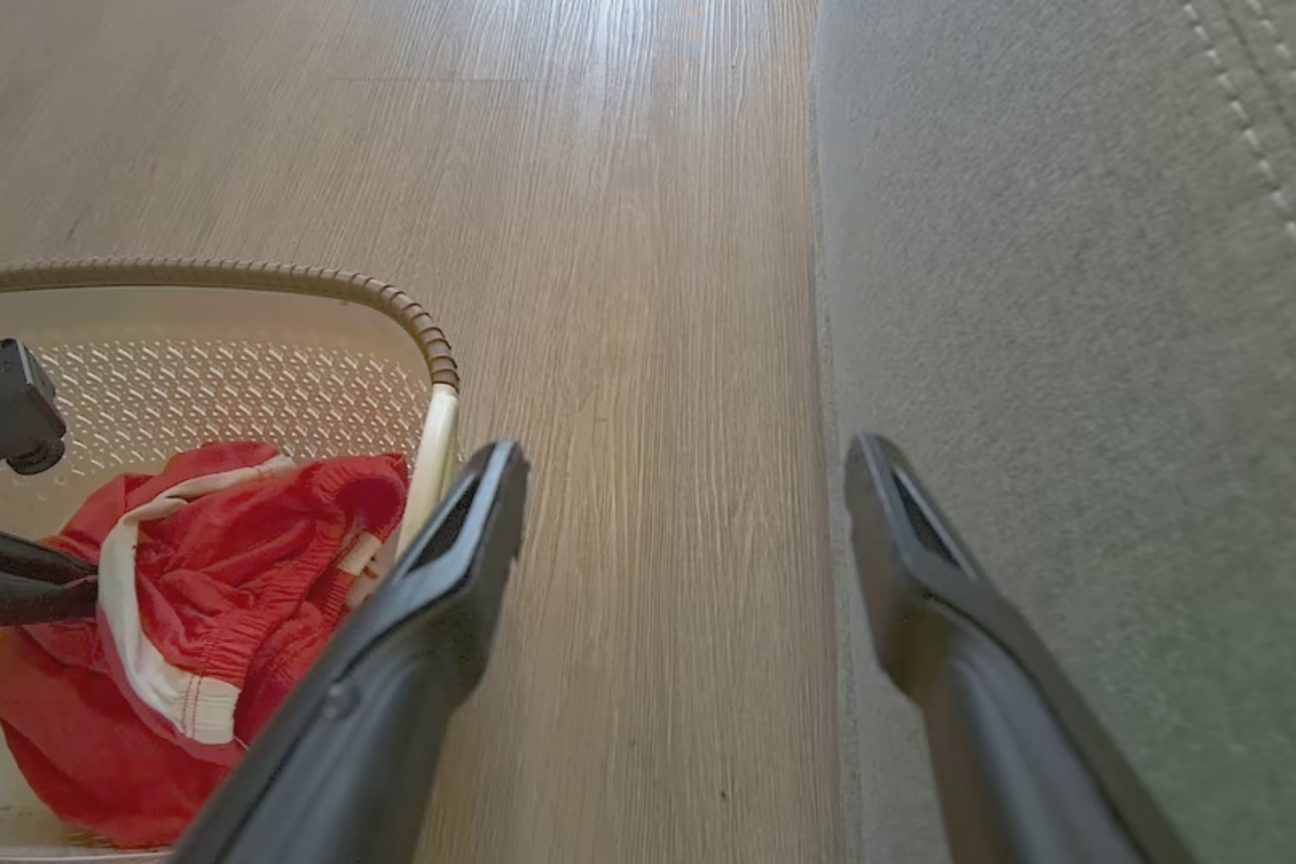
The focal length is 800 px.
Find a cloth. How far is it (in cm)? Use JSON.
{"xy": [132, 692], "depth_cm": 28.2}
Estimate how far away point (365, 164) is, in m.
0.59
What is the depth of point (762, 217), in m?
0.56
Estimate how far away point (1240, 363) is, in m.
0.12
